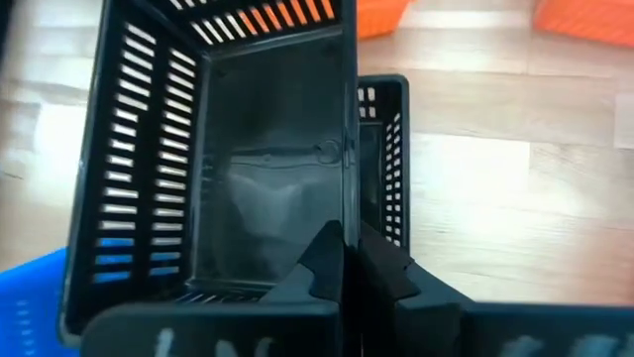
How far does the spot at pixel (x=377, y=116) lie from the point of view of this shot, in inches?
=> around 8.5 inches
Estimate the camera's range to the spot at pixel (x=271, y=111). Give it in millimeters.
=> around 164 millimeters
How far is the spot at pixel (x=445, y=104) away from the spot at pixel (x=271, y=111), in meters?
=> around 0.132 meters
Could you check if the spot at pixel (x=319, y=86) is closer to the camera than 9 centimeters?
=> no
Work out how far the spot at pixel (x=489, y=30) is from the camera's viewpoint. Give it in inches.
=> around 8.9 inches
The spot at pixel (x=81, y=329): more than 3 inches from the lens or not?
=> yes
